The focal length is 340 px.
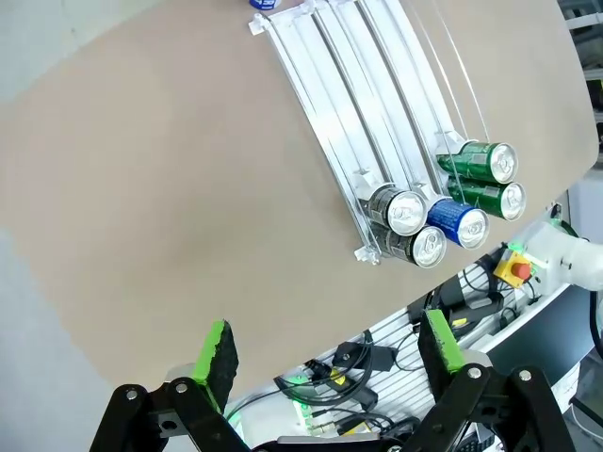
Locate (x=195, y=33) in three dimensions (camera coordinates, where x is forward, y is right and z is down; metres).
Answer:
(0.391, -0.142, -0.266)

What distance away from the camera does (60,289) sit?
431 mm

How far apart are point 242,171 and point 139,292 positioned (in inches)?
9.14

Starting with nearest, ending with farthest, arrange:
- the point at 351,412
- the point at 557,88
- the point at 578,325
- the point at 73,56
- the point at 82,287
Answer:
1. the point at 73,56
2. the point at 82,287
3. the point at 557,88
4. the point at 351,412
5. the point at 578,325

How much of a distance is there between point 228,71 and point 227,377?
0.403 m

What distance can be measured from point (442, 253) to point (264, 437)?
50.6cm

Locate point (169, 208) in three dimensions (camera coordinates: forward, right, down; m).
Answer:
(0.441, -0.179, -0.030)

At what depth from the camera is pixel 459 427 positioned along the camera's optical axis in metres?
0.071

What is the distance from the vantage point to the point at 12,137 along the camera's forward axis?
36.2 cm

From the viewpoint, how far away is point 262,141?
0.446 metres

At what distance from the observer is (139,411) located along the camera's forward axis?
91mm

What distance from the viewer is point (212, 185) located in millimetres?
447

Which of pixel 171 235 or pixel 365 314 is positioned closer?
pixel 171 235

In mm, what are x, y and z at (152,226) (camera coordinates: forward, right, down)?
(441, -205, -6)

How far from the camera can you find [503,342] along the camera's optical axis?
760 mm

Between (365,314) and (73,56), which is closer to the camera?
(73,56)

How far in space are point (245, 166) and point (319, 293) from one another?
0.725ft

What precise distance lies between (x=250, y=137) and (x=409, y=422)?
81.4 cm

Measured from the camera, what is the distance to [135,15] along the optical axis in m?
0.365

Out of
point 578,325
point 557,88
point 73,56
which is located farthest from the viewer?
point 578,325

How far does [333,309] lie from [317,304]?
0.027 m

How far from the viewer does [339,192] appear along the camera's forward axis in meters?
0.485

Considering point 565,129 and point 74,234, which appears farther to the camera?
point 565,129
